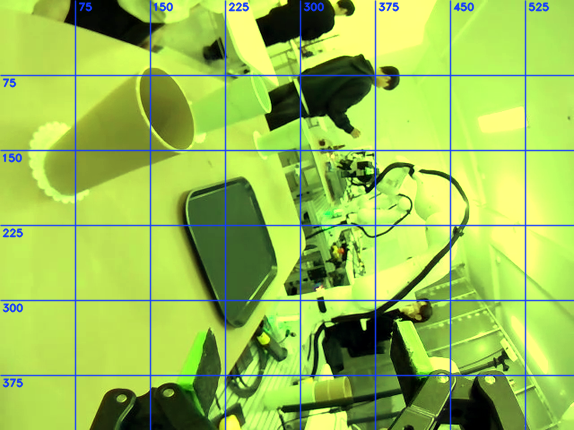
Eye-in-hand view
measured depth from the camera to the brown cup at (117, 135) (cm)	24.2
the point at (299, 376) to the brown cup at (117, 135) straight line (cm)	117.0
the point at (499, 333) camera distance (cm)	345.9
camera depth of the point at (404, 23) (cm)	361.1
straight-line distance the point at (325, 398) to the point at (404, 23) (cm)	445.2
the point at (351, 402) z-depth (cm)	74.3
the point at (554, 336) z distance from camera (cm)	242.1
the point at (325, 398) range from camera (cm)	79.9
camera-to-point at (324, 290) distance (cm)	111.5
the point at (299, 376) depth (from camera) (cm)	117.5
